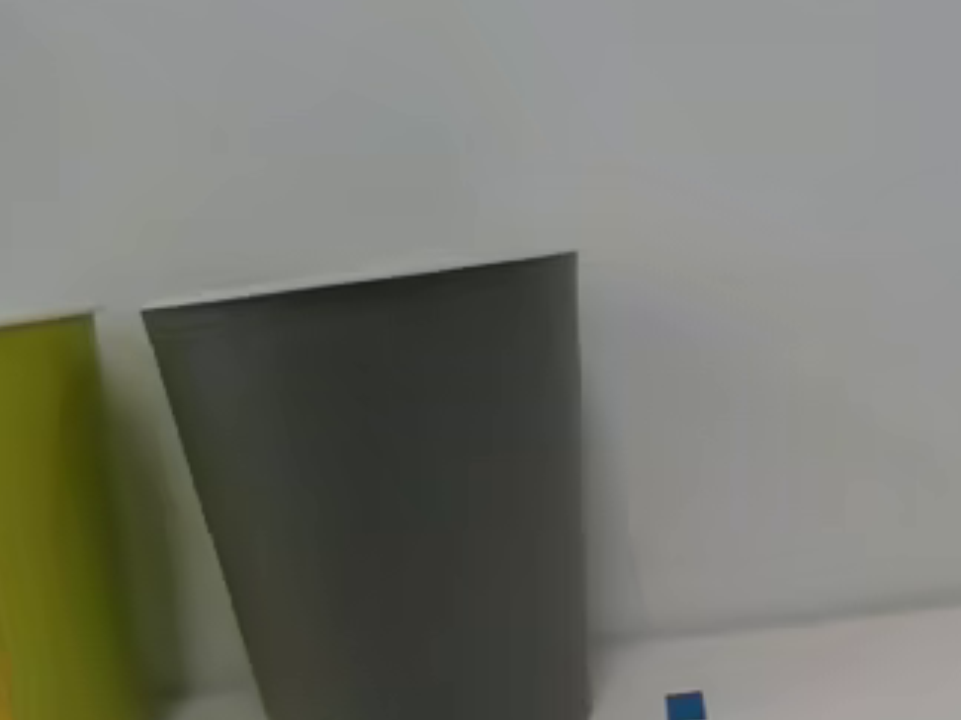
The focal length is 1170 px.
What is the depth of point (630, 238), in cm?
63.1
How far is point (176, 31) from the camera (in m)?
0.597
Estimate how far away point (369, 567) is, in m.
0.487
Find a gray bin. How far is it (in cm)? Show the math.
Location: (395, 522)
Opposite edges: (221, 559), (580, 514)
Apparent size = √((580 − 221)² + (559 − 514)²) = 362 px
Physical size ≈ 16.3 cm
Distance = focal length × physical size / apparent size = 1170 × 16.3 / 362 = 52.7 cm
